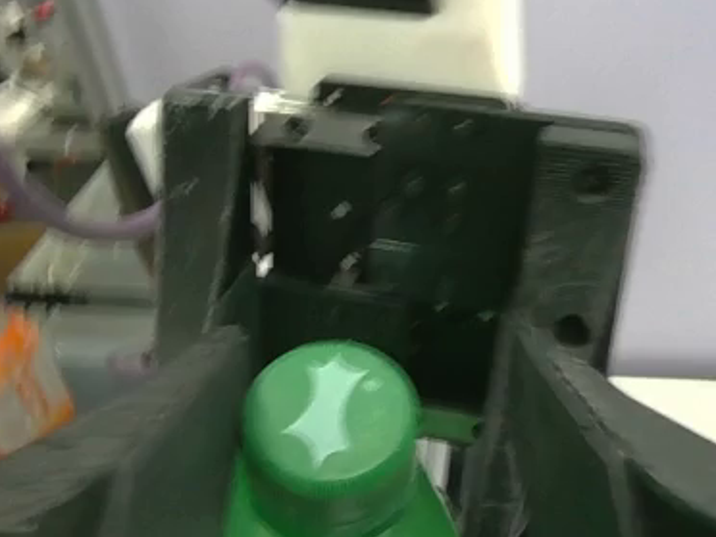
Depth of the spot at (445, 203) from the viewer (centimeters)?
~20.0cm
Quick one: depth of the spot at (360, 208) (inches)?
~8.2in
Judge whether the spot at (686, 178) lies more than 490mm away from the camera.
Yes
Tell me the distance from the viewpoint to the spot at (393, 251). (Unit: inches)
~8.2in
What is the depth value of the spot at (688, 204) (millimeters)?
~721mm
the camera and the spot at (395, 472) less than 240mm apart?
Yes
